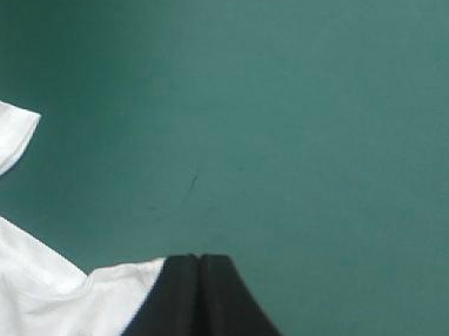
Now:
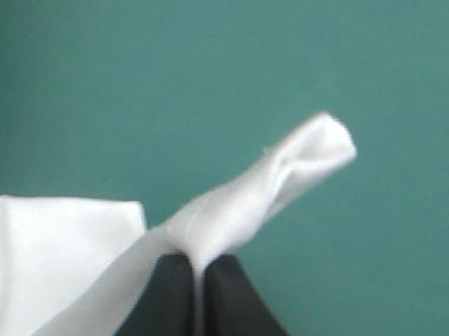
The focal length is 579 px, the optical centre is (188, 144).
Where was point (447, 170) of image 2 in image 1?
[410, 60]
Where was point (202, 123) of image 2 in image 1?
[281, 24]
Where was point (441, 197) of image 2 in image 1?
[405, 72]
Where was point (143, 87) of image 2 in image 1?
[252, 5]
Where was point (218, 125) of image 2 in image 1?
[288, 26]
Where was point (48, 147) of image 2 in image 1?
[202, 26]
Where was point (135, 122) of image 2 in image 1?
[246, 20]
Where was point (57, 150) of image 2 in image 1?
[206, 28]
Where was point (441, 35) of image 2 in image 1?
out of view
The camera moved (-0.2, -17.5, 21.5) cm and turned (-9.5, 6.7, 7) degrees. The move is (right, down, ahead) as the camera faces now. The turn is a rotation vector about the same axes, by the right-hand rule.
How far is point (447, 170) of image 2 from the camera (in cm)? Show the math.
Same point in image 1: (410, 60)
Lens distortion: small
Corrected for the turn = (410, 60) rotated by (9.5, -6.7, -7) degrees = (325, -59)
Disparity in y = -59 - 170 = -229 px
Pixels from centre = -59 - 144 = -203 px
Depth = (focal length * move down - pixels from centre * move ahead) / disparity = (579 * (-17.5) - (-203) * 21.5) / (-229) = (-10132.5 - (-4364.5)) / (-229) = -5768 / (-229) = 25.2 cm
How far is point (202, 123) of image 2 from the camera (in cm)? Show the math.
Same point in image 1: (281, 24)
Lens distortion: small
Corrected for the turn = (281, 24) rotated by (9.5, -6.7, -7) degrees = (194, -86)
Disparity in y = -86 - 123 = -209 px
Pixels from centre = -86 - 144 = -230 px
Depth = (focal length * move down - pixels from centre * move ahead) / disparity = (579 * (-17.5) - (-230) * 21.5) / (-209) = (-10132.5 - (-4945)) / (-209) = -5187.5 / (-209) = 24.8 cm
